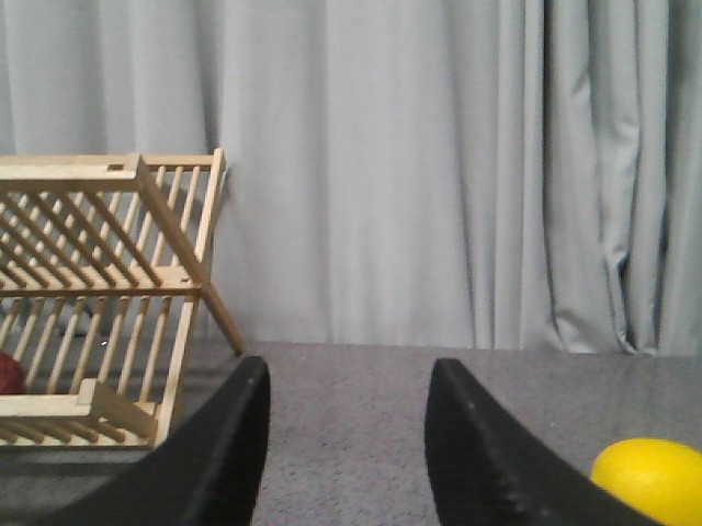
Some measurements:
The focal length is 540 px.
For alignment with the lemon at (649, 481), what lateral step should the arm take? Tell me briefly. Approximately 18.8 cm right.
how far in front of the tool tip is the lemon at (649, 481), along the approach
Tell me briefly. Close to 16.6 cm.
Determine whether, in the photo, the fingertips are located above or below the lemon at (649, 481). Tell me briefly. In the photo, the fingertips are above the lemon at (649, 481).
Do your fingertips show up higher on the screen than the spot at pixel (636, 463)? Yes.
